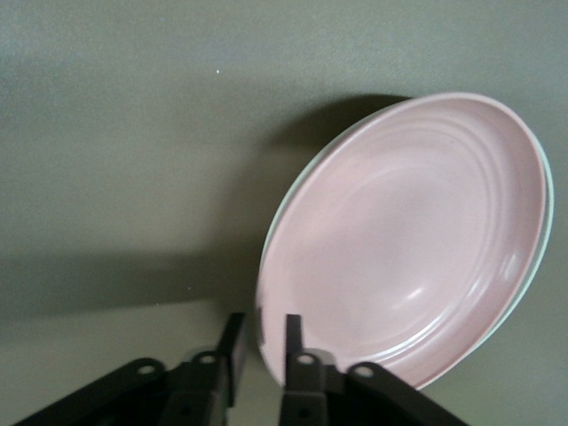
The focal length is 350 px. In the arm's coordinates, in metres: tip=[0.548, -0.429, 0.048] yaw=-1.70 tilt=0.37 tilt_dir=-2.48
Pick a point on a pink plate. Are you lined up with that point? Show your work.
Pink plate: at (407, 240)
Spot straight below the gripper: (258, 327)
Offset right in the picture ~ 0.096 m
Offset up in the picture ~ 0.030 m
Picture right, in the arm's axes = (cos(yaw), sin(yaw)) = (cos(-1.70), sin(-1.70)) = (-0.129, -0.992)
Picture up, in the arm's axes = (-sin(yaw), cos(yaw)) = (0.992, -0.129)
Move = offset right * picture right + offset up * picture up = 0.096 * (-0.129, -0.992) + 0.030 * (0.992, -0.129) = (0.017, -0.099) m
New position = tip + move = (0.548, -0.429) + (0.017, -0.099) = (0.565, -0.528) m
Length of the move = sqrt(0.017**2 + (-0.099)**2) = 0.100 m
Lined up (within 0.02 m)? 0.100 >= 0.02, so no
